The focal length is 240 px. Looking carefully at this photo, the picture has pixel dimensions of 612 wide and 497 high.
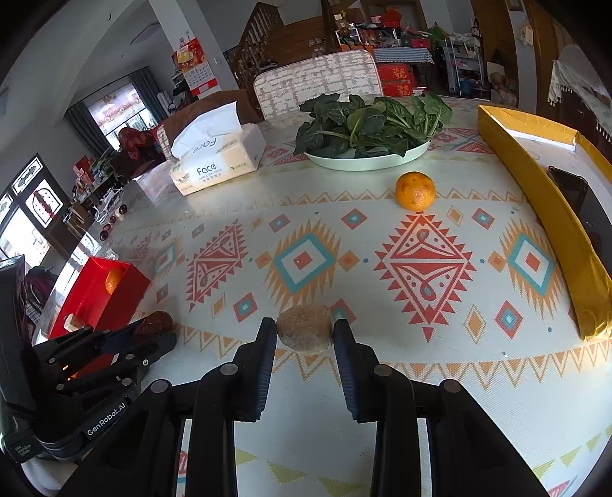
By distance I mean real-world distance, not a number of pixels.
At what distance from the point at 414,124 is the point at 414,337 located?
21.8cm

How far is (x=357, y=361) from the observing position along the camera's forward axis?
84mm

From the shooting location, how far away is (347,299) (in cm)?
15.1

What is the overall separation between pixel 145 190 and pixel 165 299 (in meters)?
0.50

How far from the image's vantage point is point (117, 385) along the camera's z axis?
0.09 metres

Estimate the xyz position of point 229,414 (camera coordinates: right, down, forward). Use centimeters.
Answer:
(-2.2, 4.6, 5.9)

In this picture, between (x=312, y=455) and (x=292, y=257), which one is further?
(x=292, y=257)

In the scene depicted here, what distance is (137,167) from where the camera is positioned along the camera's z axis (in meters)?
2.73

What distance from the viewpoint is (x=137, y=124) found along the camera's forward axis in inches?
164.25

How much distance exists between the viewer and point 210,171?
1.009ft

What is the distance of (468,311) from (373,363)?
0.08 meters

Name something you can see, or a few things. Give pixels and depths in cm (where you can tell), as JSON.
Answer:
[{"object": "long gold box", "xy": [536, 199]}, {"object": "pale brown round chunk", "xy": [305, 332], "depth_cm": 11.6}, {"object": "tissue pack", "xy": [218, 161], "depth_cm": 29.4}, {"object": "loose orange", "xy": [415, 190], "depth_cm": 15.7}]

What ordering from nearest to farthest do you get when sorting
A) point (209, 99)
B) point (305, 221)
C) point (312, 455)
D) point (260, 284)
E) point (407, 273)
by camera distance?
point (312, 455) < point (407, 273) < point (260, 284) < point (305, 221) < point (209, 99)

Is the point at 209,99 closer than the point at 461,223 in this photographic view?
No

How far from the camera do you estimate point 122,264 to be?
227 millimetres

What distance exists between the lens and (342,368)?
0.09 meters

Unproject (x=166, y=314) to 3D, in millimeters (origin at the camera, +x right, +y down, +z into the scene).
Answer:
(-118, 43, 176)

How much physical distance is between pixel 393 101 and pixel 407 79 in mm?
1950
